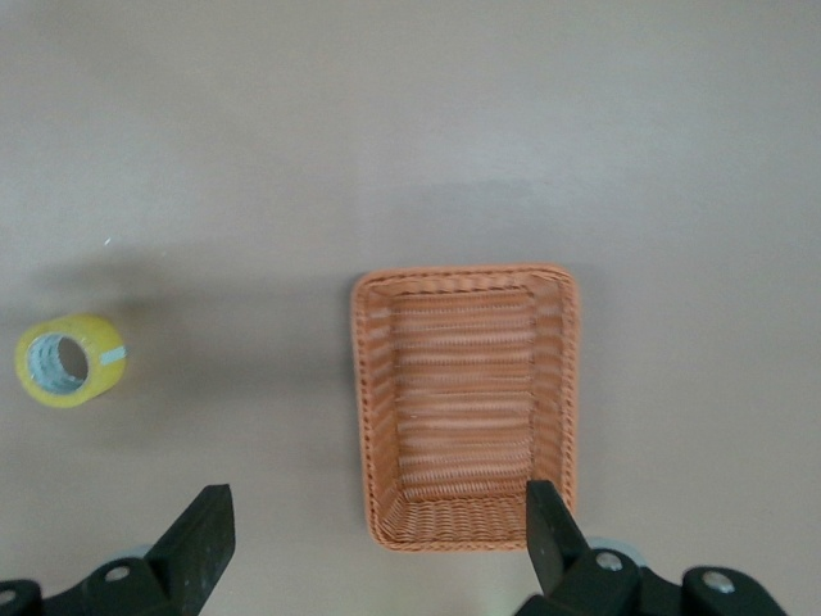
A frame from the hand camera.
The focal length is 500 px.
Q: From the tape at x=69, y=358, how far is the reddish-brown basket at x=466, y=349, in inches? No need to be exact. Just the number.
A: 20
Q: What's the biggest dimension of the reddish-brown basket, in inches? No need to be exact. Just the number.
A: 13
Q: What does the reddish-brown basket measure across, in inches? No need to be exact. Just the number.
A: 9
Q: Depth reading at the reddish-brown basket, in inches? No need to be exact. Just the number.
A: 24
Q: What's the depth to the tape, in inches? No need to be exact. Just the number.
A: 25
